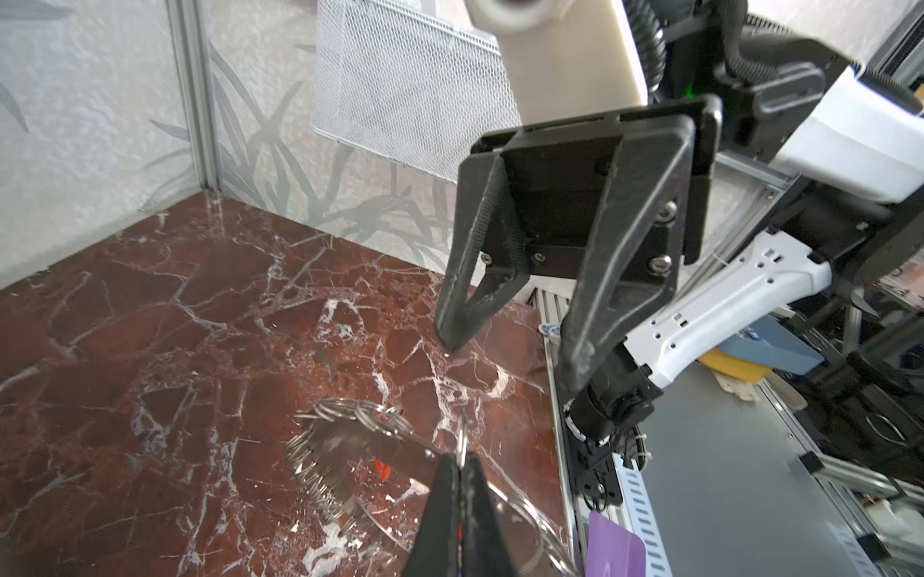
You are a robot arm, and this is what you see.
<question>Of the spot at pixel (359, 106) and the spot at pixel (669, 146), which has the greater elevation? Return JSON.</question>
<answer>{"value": "spot at pixel (669, 146)"}</answer>
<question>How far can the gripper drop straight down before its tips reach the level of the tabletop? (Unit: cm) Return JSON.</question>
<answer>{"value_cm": 28.9}</answer>
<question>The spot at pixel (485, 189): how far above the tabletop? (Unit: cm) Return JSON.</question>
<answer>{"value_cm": 33.7}</answer>
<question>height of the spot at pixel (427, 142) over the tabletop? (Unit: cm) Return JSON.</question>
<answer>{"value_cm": 20.9}</answer>
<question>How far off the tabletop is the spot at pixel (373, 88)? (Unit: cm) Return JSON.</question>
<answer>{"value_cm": 25.7}</answer>
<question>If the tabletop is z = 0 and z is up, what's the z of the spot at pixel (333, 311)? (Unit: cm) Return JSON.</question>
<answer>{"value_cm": 0.0}</answer>
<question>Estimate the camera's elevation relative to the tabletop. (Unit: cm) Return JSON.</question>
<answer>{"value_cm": 38.3}</answer>
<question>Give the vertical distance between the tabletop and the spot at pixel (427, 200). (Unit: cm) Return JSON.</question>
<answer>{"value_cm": 10.1}</answer>
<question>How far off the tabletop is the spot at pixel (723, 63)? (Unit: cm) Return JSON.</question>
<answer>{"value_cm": 40.9}</answer>
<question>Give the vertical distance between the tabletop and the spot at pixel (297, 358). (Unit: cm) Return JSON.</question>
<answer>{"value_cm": 0.0}</answer>
